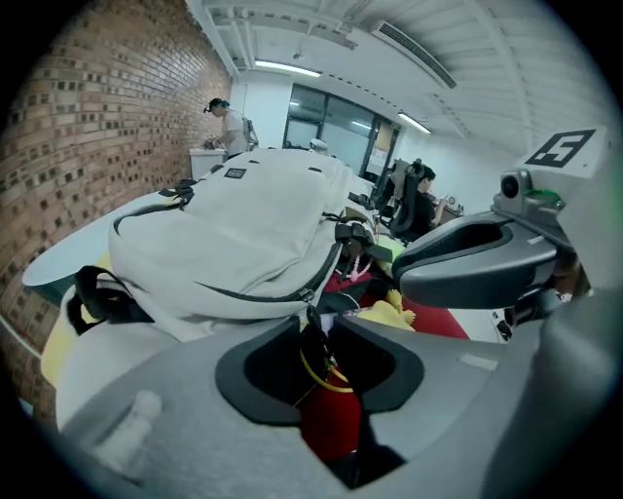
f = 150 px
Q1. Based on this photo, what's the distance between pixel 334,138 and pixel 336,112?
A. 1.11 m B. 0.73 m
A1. B. 0.73 m

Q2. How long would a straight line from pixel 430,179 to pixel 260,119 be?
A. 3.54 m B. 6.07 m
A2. A. 3.54 m

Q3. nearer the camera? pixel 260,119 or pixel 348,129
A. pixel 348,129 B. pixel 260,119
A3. B. pixel 260,119

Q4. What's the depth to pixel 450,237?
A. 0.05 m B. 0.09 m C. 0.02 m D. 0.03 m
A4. B. 0.09 m

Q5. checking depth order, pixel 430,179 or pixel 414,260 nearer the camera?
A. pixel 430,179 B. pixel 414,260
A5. B. pixel 414,260

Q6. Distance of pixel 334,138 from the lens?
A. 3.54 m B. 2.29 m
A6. A. 3.54 m

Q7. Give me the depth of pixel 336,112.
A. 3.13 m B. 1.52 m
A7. A. 3.13 m

